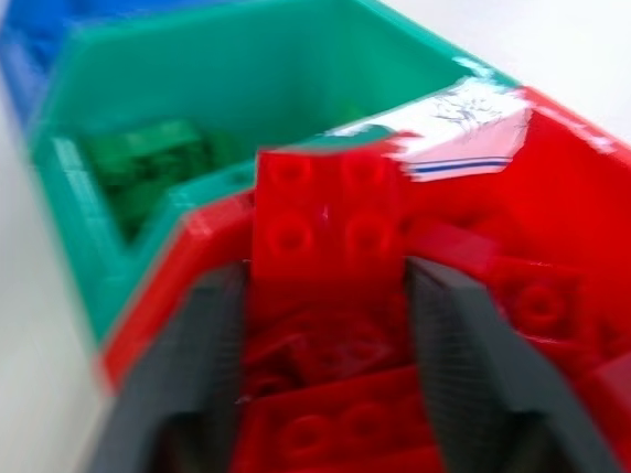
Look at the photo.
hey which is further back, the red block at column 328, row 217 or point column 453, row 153 point column 453, row 153
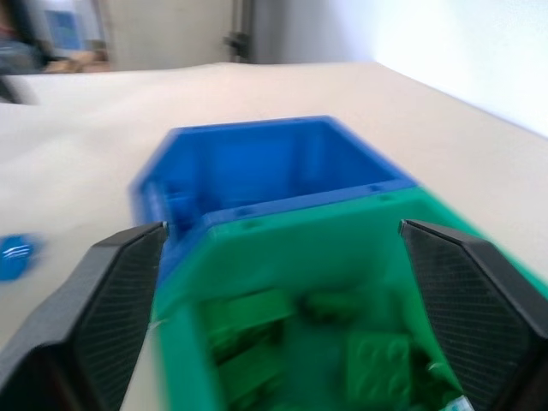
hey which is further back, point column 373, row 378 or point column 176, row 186 point column 176, row 186
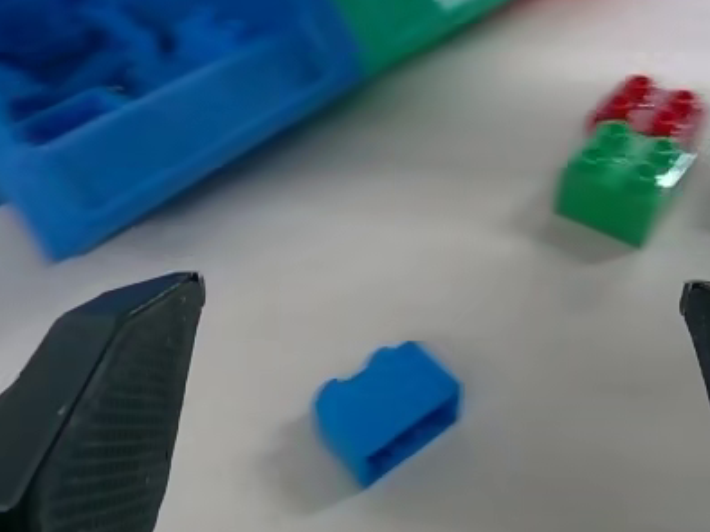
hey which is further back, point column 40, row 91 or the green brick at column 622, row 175 point column 40, row 91
